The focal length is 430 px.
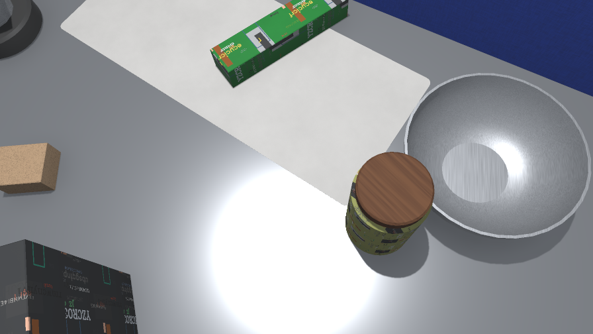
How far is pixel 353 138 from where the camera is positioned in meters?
0.564

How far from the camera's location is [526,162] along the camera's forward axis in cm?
52.6

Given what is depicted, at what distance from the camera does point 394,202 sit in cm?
38.8

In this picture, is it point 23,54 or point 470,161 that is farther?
point 23,54

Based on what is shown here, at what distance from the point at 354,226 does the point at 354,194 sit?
5.2cm

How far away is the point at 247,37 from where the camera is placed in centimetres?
58.6

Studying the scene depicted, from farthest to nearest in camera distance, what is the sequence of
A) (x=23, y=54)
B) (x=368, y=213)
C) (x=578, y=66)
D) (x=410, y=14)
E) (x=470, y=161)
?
(x=410, y=14), (x=578, y=66), (x=23, y=54), (x=470, y=161), (x=368, y=213)

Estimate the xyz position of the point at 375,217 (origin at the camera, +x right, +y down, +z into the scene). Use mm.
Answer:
(71, 45, 384)

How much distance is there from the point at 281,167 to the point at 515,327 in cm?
32.3

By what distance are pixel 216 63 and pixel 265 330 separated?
14.09 inches

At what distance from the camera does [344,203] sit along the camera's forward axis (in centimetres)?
53.1

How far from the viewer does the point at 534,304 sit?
47.7cm

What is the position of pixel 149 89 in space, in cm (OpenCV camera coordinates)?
(-20.8, -11.1, 61.0)

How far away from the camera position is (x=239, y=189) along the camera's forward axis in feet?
1.792

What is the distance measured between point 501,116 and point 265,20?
0.336m

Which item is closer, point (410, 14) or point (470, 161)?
point (470, 161)

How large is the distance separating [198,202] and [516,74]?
1.510 feet

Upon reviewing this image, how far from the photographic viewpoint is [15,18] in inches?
24.65

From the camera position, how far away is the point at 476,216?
50.6 centimetres

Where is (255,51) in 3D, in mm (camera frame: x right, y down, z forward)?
(-55, -155, 577)

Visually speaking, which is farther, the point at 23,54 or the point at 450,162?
the point at 23,54

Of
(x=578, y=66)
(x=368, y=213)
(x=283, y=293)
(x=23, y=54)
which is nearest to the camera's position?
(x=368, y=213)

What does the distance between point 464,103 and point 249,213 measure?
0.988 ft
